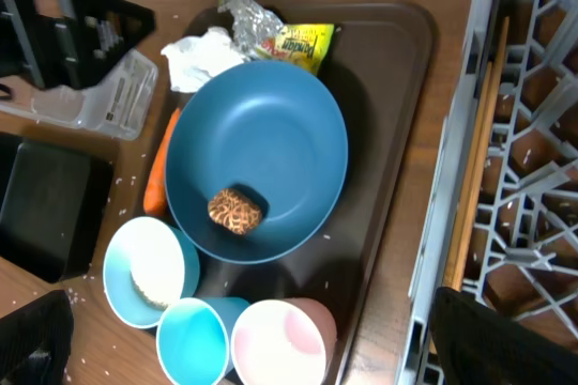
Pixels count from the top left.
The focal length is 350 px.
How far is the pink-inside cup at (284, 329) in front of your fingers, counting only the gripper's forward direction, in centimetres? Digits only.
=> 12.7
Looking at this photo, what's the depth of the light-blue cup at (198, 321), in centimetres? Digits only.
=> 33.7
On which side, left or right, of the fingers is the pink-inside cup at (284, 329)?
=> right
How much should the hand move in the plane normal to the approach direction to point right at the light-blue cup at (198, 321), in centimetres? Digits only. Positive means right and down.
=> -5.5, 18.4
